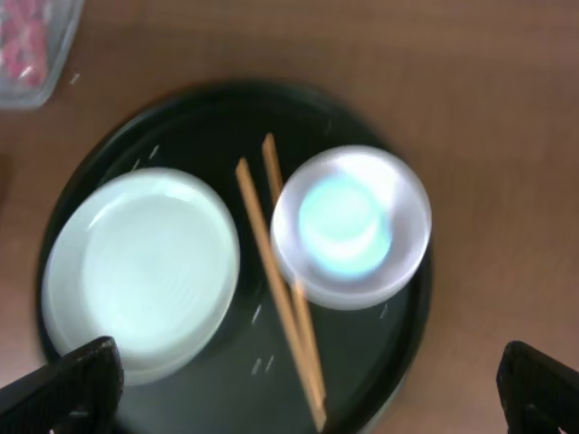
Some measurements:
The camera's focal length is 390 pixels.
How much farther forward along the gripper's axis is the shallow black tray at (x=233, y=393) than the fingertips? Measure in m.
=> approximately 0.164 metres
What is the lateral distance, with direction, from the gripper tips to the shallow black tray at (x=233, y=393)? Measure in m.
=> 0.061 metres to the left
